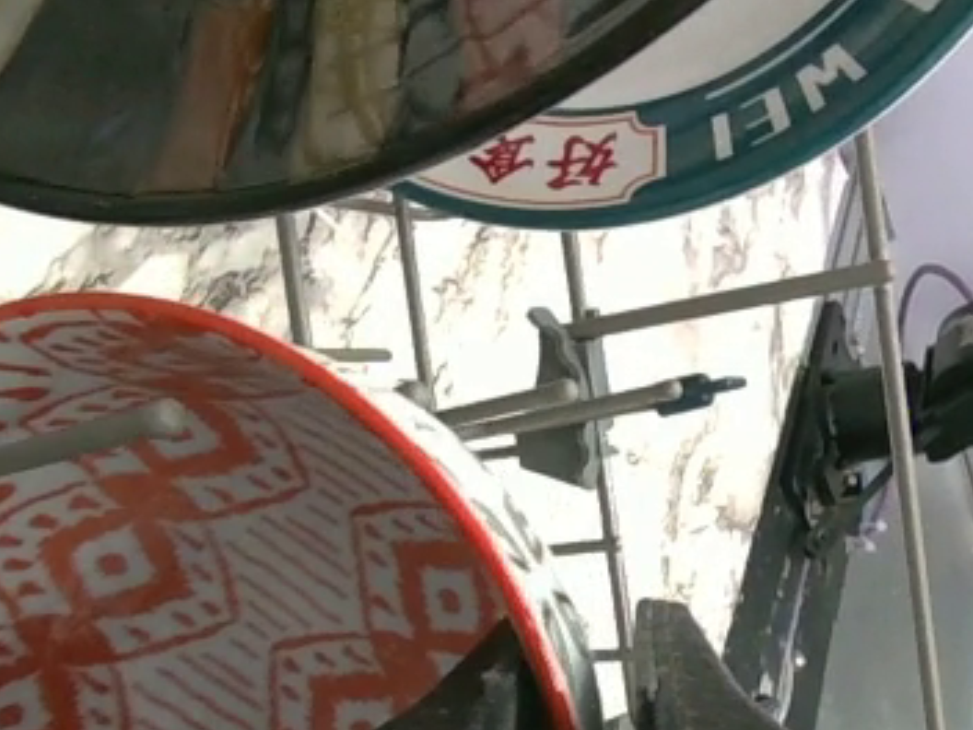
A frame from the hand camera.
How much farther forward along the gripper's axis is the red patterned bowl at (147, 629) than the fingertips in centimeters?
1.1 cm
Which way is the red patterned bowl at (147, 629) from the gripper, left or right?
Left
